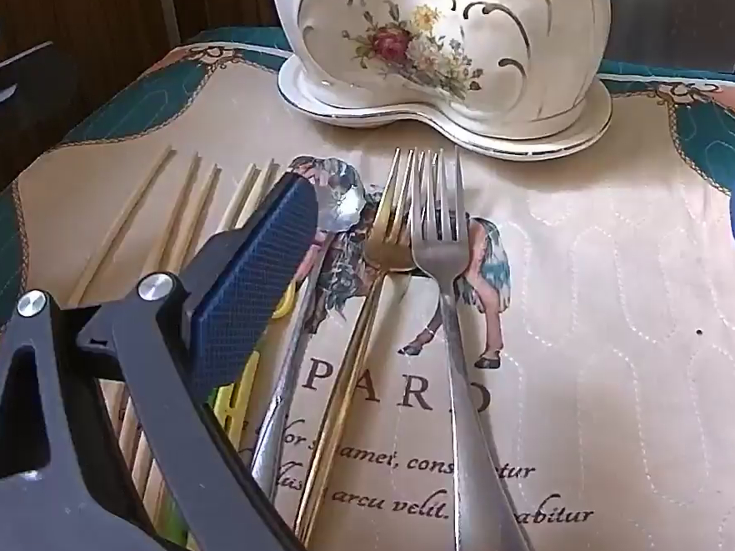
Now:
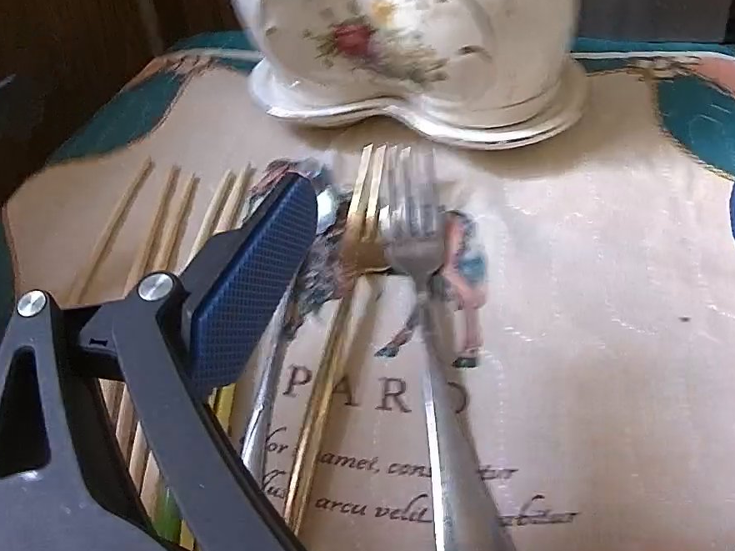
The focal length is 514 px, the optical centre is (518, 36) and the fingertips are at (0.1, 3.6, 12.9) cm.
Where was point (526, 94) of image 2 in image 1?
[555, 109]
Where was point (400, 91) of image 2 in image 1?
[432, 98]
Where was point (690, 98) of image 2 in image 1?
[707, 124]
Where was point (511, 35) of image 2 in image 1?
[546, 51]
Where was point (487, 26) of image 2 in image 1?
[524, 41]
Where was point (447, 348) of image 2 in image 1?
[469, 349]
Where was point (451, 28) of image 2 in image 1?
[491, 40]
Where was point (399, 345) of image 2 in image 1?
[422, 344]
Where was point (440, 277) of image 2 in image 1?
[464, 280]
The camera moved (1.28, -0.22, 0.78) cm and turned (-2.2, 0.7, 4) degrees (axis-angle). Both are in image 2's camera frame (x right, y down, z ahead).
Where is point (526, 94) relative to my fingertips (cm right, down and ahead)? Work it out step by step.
Same point in image 1: (555, 109)
Lens distortion: small
With the camera's turn undone = (555, 109) rotated by (2.2, -0.7, -4) degrees = (553, 86)
Parallax in x = 553 - 526 = 27 px
Pixels from centre = 553 - 518 = 35 px
Depth = (focal length * move right - pixels from centre * move ahead) / parallax = (514 * 1.28 - 35 * 0.78) / 27 = (657.92 - 27.3) / 27 = 630.62 / 27 = 23.4 cm
Right of the camera = (x - centre x) * depth / focal length = (526 - 518) * 23.4 / 514 = 0.4 cm
Down from the camera = (y - centre y) * depth / focal length = (94 - 36) * 23.4 / 514 = 2.6 cm
Offset = (right, down, depth) - fingertips = (0.4, 2.6, 23.4) - (0.1, 3.6, 12.9) = (0.3, -1.0, 10.5) cm
If I closed now, would that point be between the fingertips? no
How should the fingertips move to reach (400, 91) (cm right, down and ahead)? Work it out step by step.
Same point in image 1: (432, 98)
Lens distortion: small
With the camera's turn undone = (432, 98) rotated by (2.2, -0.7, -4) degrees = (430, 84)
Parallax in x = 430 - 400 = 30 px
Pixels from centre = 430 - 518 = -88 px
Depth = (focal length * move right - pixels from centre * move ahead) / parallax = (514 * 1.28 - (-88) * 0.78) / 30 = (657.92 - (-68.64)) / 30 = 726.56 / 30 = 24.2 cm
Right of the camera = (x - centre x) * depth / focal length = (400 - 518) * 24.2 / 514 = -5.6 cm
Down from the camera = (y - centre y) * depth / focal length = (91 - 36) * 24.2 / 514 = 2.6 cm
Offset = (right, down, depth) - fingertips = (-5.6, 2.6, 24.2) - (0.1, 3.6, 12.9) = (-5.7, -1.0, 11.3) cm
If I closed now, would that point be between the fingertips? no
